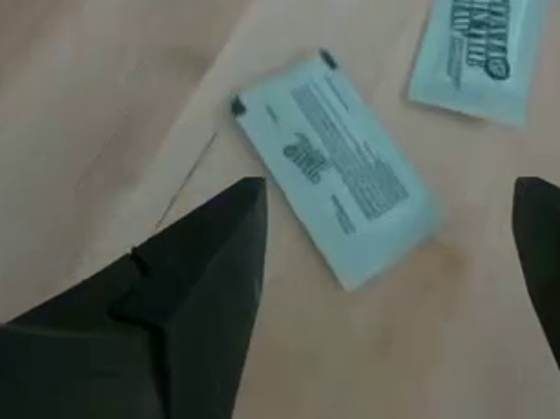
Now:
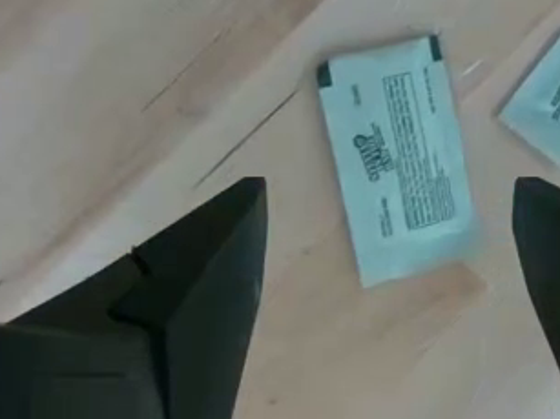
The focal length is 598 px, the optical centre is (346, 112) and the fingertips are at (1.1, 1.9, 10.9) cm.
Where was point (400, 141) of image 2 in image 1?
[327, 141]
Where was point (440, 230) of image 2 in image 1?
[399, 212]
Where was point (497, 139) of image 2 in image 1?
[416, 114]
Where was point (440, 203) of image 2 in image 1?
[388, 186]
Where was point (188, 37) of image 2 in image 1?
[105, 114]
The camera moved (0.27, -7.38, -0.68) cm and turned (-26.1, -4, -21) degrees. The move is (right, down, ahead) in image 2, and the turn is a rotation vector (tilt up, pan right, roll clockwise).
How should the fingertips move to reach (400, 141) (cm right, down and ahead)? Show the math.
In image 1: (327, 141)
Lens distortion: small
With the camera's turn undone = (327, 141) rotated by (26.1, 4, 21) degrees = (412, -141)
Disparity in y = -141 − 141 = -282 px
Pixels from centre = -141 − 112 = -253 px
Depth = (focal length × move down − pixels from centre × move ahead) / disparity = (598 × (-7.38) − (-253) × (-0.68)) / (-282) = (-4413.24 − 172.04) / (-282) = -4585.28 / (-282) = 16.3 cm
Right of the camera = (x − centre x) × depth / focal length = (400 − 346) × 16.3 / 598 = 1.5 cm
Down from the camera = (y − centre y) × depth / focal length = (141 − 112) × 16.3 / 598 = 0.8 cm
From the fingertips = (right, down, depth) − fingertips = (1.5, 0.8, 16.3) − (1.1, 1.9, 10.9) = (0.4, -1.1, 5.4) cm
Is that point where the fingertips would close? no
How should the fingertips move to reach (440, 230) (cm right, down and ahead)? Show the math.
In image 1: (399, 212)
Lens distortion: small
With the camera's turn undone = (399, 212) rotated by (26.1, 4, 21) degrees = (453, -39)
Disparity in y = -39 − 230 = -269 px
Pixels from centre = -39 − 112 = -151 px
Depth = (focal length × move down − pixels from centre × move ahead) / disparity = (598 × (-7.38) − (-151) × (-0.68)) / (-269) = (-4413.24 − 102.68) / (-269) = -4515.92 / (-269) = 16.8 cm
Right of the camera = (x − centre x) × depth / focal length = (440 − 346) × 16.8 / 598 = 2.6 cm
Down from the camera = (y − centre y) × depth / focal length = (230 − 112) × 16.8 / 598 = 3.3 cm
From the fingertips = (right, down, depth) − fingertips = (2.6, 3.3, 16.8) − (1.1, 1.9, 10.9) = (1.5, 1.4, 5.9) cm
Is that point where the fingertips would close? no
